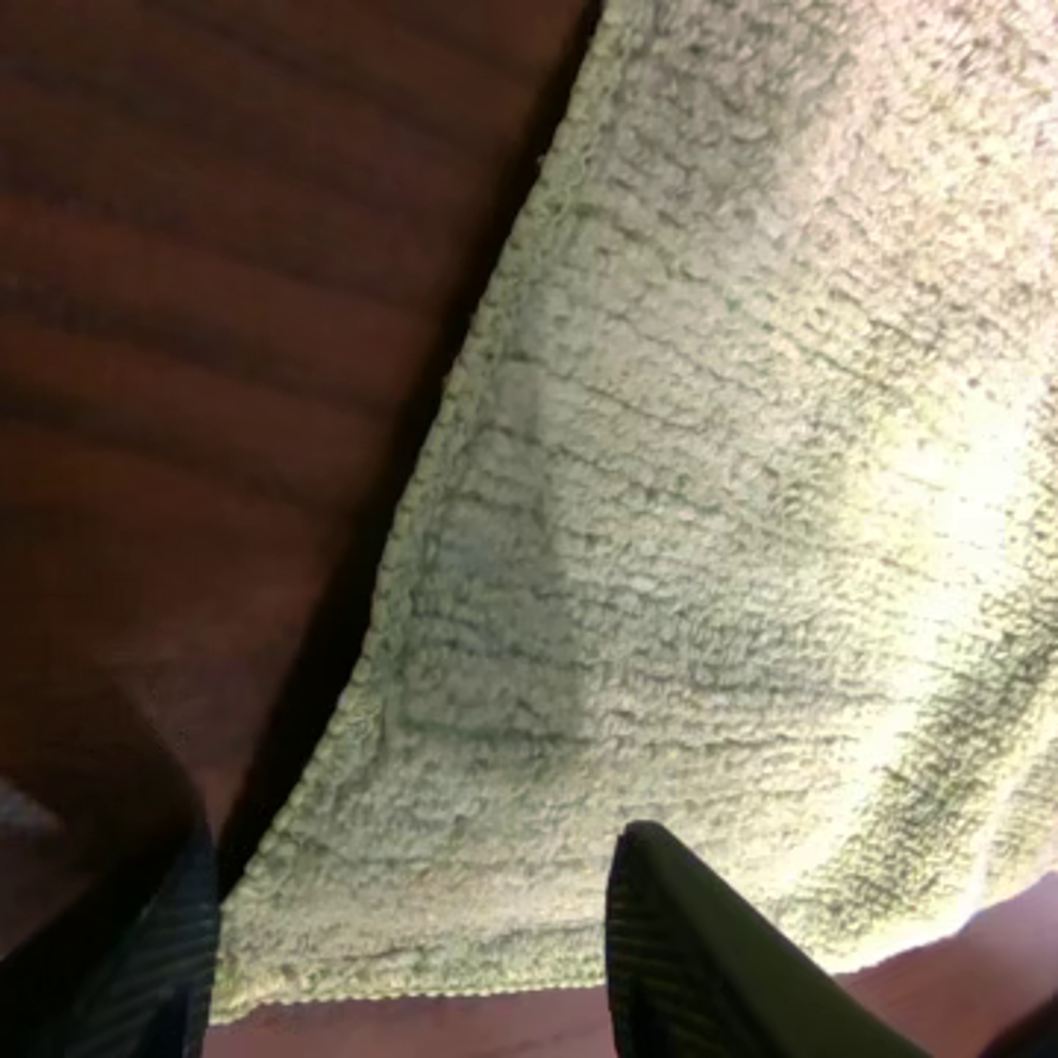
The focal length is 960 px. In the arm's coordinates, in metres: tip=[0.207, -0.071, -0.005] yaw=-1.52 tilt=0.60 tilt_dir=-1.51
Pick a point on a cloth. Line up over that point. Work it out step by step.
Cloth: at (868, 445)
Spot straight below the gripper: (330, 800)
Gap right in the picture ≈ 0.086 m
Gap up in the picture ≈ 0.026 m
Picture right, in the arm's axes = (cos(yaw), sin(yaw)) = (cos(-1.52), sin(-1.52)) = (0.051, -0.999)
Picture up, in the arm's axes = (-sin(yaw), cos(yaw)) = (0.999, 0.051)
Move = gap right · picture right + gap up · picture up = 0.086 · (0.051, -0.999) + 0.026 · (0.999, 0.051) = (0.030, -0.085) m
Goal = tip + move = (0.207, -0.071) + (0.030, -0.085) = (0.237, -0.156) m
Length of the move = √(0.030² + (-0.085)²) = 0.090 m
Lined up before the move (within 0.02 m)? 0.090 ≥ 0.02, so no
